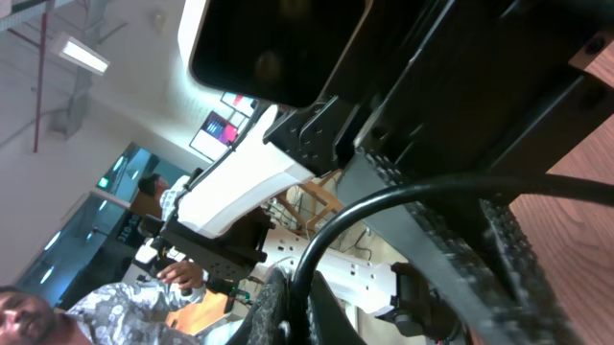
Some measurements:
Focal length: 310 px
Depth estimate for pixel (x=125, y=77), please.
3706 mm.
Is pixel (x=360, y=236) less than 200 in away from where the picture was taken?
Yes.
